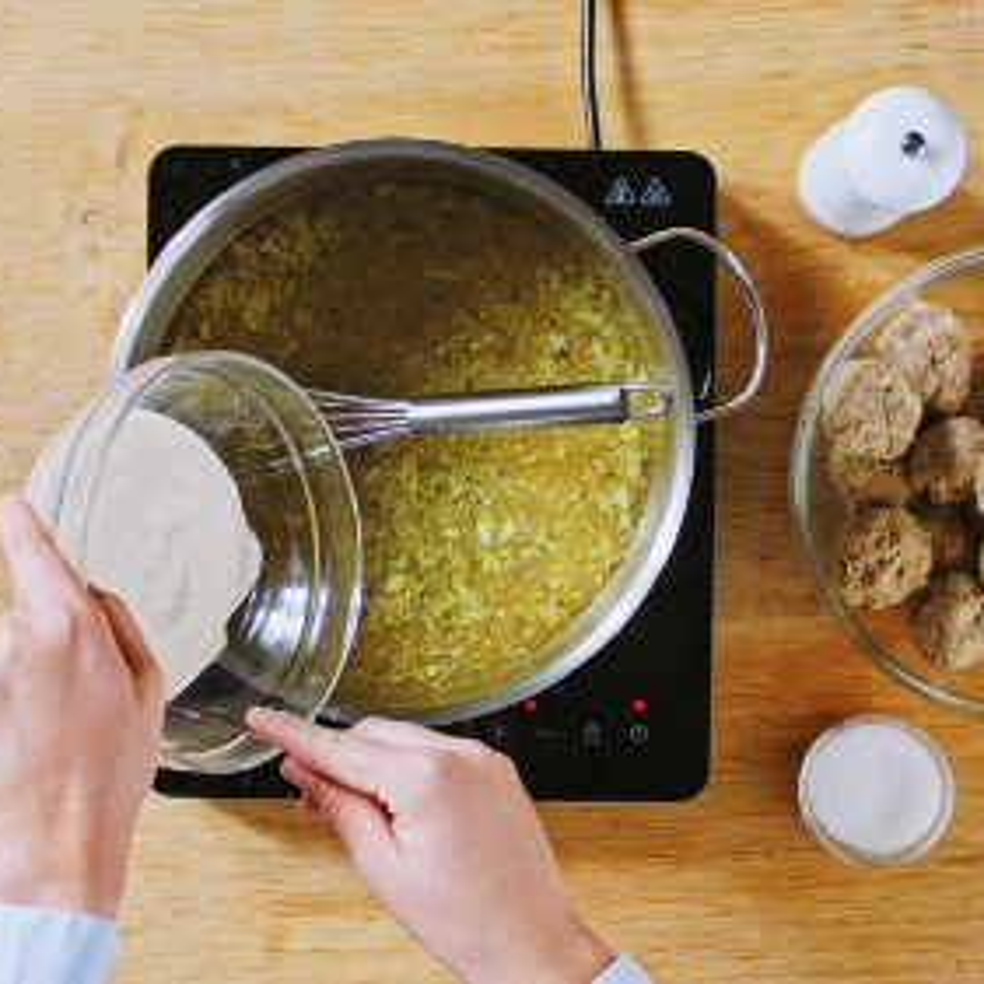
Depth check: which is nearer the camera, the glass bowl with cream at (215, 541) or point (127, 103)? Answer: Of the glass bowl with cream at (215, 541) and point (127, 103), the camera is closer to the glass bowl with cream at (215, 541).
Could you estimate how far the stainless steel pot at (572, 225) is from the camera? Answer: Along the camera's viewing axis, the stainless steel pot at (572, 225) is 70.7 cm out.
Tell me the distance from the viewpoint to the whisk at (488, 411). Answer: The image puts the whisk at (488, 411) at a depth of 65.3 cm.
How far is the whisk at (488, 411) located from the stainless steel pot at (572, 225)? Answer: The whisk at (488, 411) and the stainless steel pot at (572, 225) sit about 11.4 cm from each other.
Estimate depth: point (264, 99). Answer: The depth at point (264, 99) is 79.9 cm.
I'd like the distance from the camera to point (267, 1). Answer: Point (267, 1) has a depth from the camera of 80.0 cm.
